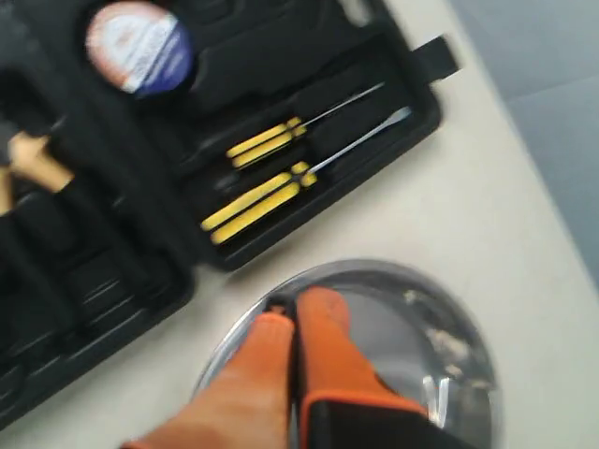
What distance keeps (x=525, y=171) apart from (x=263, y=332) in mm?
380

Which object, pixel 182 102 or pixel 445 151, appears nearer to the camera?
pixel 182 102

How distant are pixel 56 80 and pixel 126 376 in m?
0.163

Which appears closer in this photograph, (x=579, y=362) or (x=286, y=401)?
(x=286, y=401)

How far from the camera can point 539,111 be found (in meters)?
0.469

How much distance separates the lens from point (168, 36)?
0.798ft

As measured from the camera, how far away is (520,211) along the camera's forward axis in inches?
15.87

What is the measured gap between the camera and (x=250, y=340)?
0.091 m

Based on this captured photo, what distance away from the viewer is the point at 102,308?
0.236 meters

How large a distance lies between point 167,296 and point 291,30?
173 millimetres

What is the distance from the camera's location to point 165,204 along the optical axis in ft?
0.797

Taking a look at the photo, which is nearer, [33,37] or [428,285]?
[33,37]

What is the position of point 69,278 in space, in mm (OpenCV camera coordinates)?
(-115, 37, 234)

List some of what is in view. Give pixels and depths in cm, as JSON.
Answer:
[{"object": "case", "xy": [112, 187], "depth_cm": 23.7}]

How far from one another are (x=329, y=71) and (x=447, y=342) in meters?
0.213

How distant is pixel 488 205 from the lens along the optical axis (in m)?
0.386

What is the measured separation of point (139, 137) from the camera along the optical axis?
23.9cm

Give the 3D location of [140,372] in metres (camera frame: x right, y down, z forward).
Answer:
(-0.090, 0.096, 0.267)
